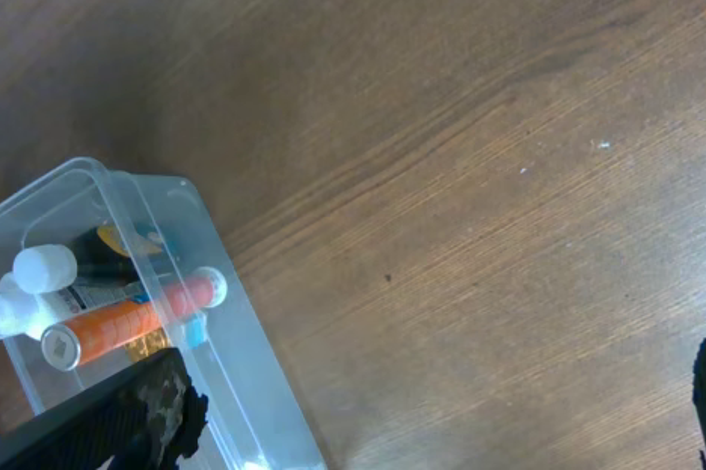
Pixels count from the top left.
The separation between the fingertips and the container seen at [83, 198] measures 14 in.
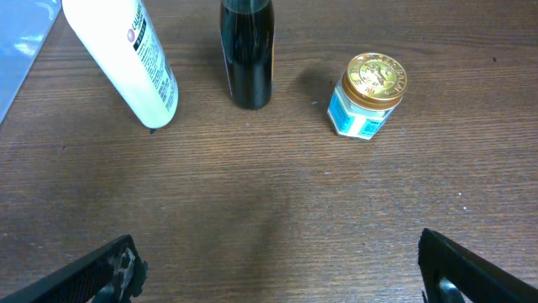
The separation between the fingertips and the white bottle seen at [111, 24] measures 5 in.
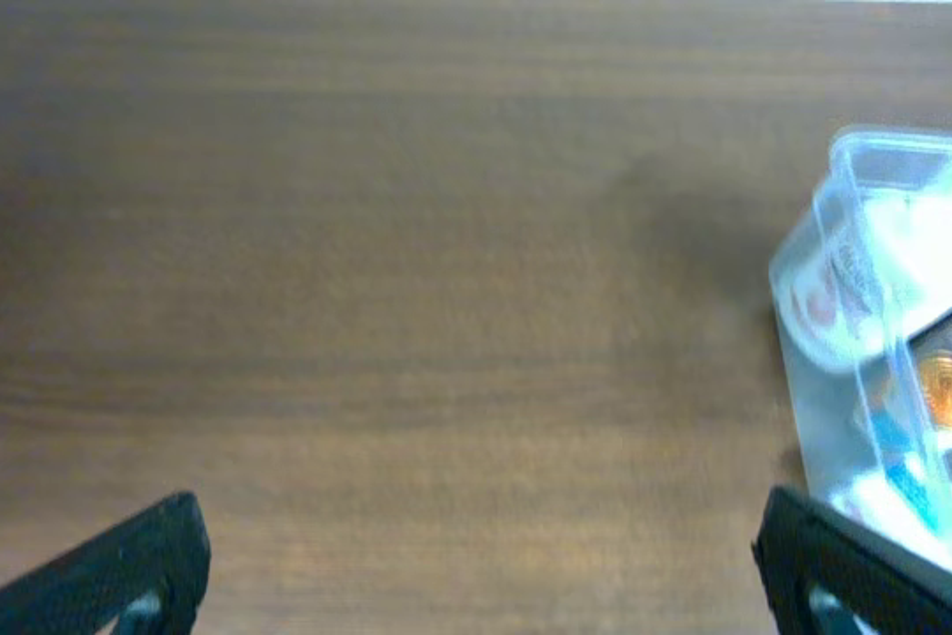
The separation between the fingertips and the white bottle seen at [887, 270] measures 10 in.
